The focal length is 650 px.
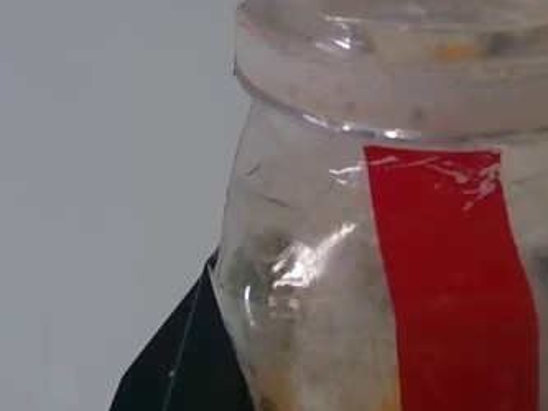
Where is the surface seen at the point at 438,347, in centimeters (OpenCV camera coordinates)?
(1.5, 1.3, 5.9)

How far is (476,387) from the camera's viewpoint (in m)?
0.059

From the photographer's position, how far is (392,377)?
6.0 cm

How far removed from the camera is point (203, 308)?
74 mm

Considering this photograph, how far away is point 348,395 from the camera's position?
62mm

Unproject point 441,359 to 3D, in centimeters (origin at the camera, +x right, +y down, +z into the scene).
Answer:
(1.5, 1.4, 5.9)

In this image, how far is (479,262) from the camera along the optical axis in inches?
2.46

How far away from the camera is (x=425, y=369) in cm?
6.0

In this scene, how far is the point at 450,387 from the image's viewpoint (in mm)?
60

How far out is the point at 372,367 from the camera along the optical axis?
0.200ft

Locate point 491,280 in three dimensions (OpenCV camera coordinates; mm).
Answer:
(21, 7, 61)

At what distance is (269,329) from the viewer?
0.066 metres
